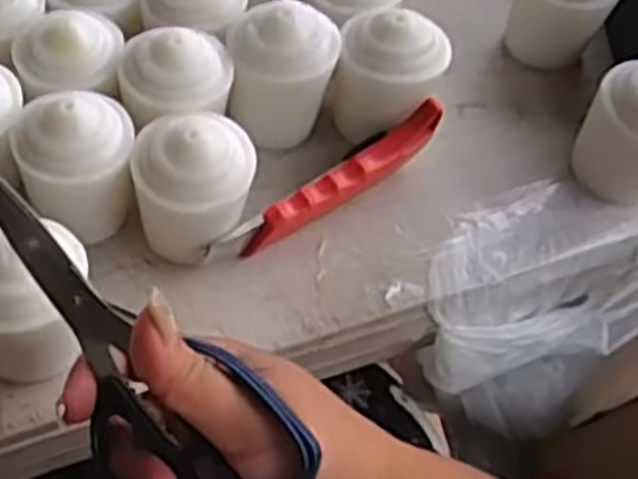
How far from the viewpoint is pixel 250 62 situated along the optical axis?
43.5 cm

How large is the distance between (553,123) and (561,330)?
0.12 m

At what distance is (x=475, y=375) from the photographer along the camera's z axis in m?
0.48

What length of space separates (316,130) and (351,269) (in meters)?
0.09

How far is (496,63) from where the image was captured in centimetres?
55.5

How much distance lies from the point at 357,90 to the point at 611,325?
0.24m

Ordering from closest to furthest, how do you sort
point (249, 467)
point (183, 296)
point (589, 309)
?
point (249, 467), point (183, 296), point (589, 309)

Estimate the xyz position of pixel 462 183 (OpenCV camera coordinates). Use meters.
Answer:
(0.077, -0.031, 0.493)

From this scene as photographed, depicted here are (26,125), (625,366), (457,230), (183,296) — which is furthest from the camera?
(625,366)

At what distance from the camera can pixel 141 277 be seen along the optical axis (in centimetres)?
42.8

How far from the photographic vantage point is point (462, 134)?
51.1 centimetres

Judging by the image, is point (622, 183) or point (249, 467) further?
point (622, 183)

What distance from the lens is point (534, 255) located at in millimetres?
469

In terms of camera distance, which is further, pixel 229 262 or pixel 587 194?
pixel 587 194

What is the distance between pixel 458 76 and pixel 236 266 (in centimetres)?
20.1

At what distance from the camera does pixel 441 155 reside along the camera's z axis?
1.639 ft

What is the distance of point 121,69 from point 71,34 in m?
0.03

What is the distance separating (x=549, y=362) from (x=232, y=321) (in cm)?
24.8

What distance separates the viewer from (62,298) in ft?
1.06

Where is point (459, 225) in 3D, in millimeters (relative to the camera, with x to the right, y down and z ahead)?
(72, -8, 472)

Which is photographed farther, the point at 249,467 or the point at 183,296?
the point at 183,296

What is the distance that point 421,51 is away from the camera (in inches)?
17.91

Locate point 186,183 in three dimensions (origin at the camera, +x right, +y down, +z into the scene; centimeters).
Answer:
(-5.9, -2.5, 38.5)
